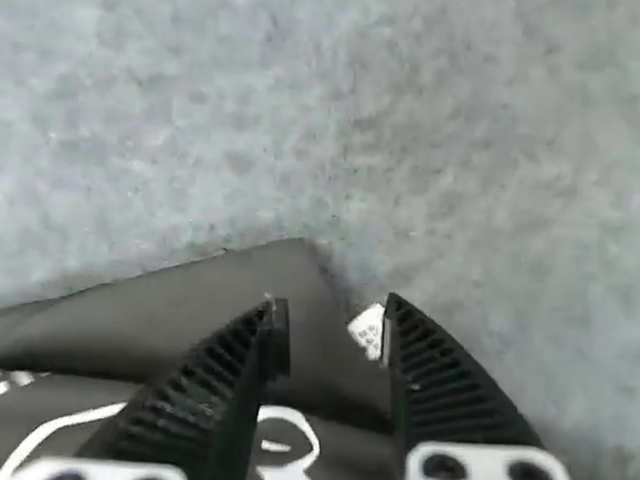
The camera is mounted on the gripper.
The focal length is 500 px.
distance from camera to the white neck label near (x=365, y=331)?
16 cm
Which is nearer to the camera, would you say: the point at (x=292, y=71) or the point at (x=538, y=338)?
The point at (x=292, y=71)
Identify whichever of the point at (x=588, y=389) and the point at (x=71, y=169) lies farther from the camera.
The point at (x=588, y=389)
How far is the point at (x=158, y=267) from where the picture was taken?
16 cm
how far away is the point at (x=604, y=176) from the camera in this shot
17 cm
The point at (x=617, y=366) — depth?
19 cm
